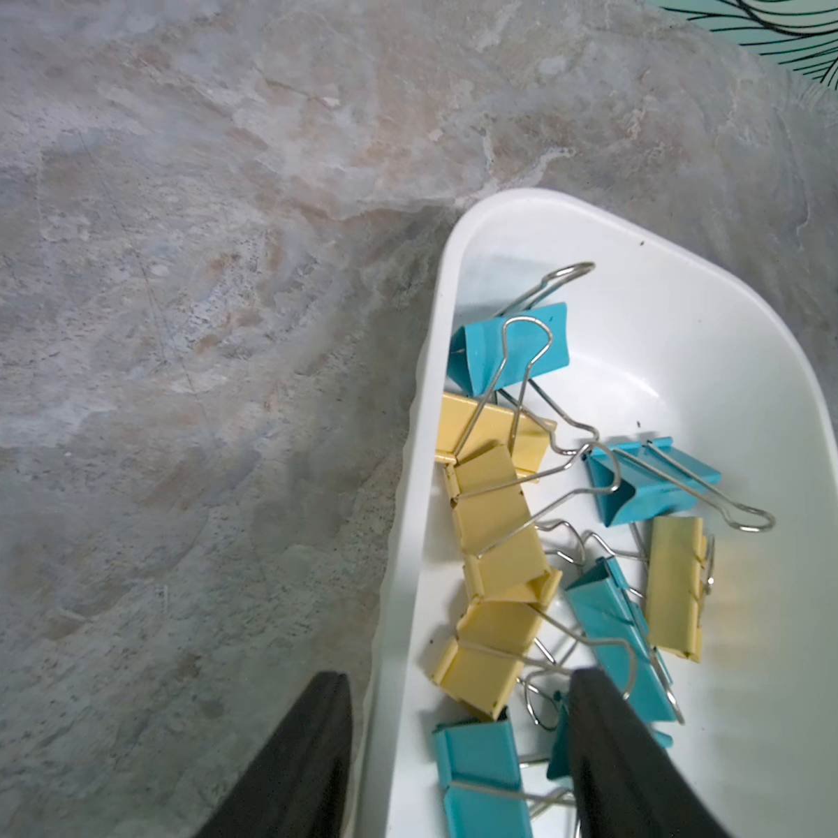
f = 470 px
How much more must the gripper move forward for its fingers to be level with the teal binder clip at (x=475, y=746), in millimetres? A rough figure will do.
24 mm.
Forward distance along the gripper's pointing direction, fingertips to the yellow binder clip at (x=507, y=571), in millimetres? A rough figure will do.
56 mm.
how far sideways is the yellow binder clip at (x=507, y=571) from the tool tip
(in millimetres) A rough figure will do.
16 mm to the right.
